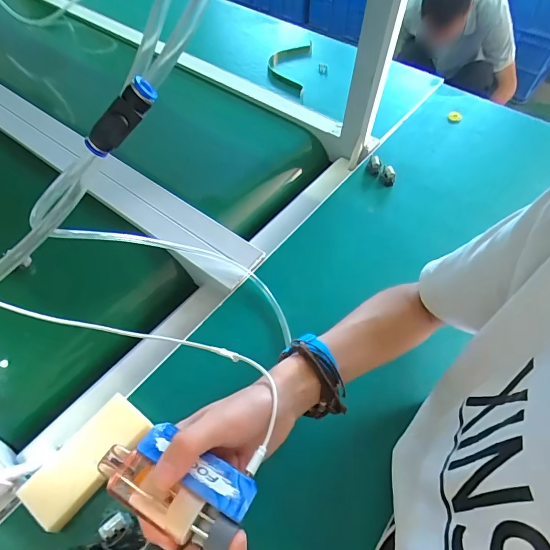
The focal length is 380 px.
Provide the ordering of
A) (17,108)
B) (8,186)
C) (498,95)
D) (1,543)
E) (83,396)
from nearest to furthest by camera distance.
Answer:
(1,543)
(83,396)
(8,186)
(17,108)
(498,95)

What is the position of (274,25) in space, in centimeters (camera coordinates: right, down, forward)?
(-0.2, -58.6, 89.8)

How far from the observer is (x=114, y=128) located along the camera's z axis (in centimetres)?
20.3

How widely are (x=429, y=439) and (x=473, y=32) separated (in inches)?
52.34

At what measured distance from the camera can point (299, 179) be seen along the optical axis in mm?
828

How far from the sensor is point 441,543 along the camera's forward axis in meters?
0.269

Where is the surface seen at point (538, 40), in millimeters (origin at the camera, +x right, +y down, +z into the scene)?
(1134, -1007, 1641)

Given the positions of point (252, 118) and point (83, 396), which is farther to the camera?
point (252, 118)

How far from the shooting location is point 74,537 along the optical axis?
1.176 feet

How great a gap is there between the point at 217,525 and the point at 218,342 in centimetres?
27.1

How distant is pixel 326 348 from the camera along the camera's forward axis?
0.344m

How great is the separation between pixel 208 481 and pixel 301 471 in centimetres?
20.3

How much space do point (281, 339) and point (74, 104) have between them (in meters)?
1.383

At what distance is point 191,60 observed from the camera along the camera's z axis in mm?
833

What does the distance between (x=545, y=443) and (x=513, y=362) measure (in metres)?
0.074

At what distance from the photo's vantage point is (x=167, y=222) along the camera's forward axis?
589 mm

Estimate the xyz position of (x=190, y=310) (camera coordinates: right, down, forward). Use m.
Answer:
(-0.119, 0.050, 0.535)

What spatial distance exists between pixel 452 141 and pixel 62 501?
81.3cm

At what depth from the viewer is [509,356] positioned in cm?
28.1

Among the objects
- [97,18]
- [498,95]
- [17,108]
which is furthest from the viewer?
[498,95]

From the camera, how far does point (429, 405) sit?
39.0 cm

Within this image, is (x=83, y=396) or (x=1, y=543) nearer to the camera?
(x=1, y=543)

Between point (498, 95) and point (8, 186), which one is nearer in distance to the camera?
point (8, 186)
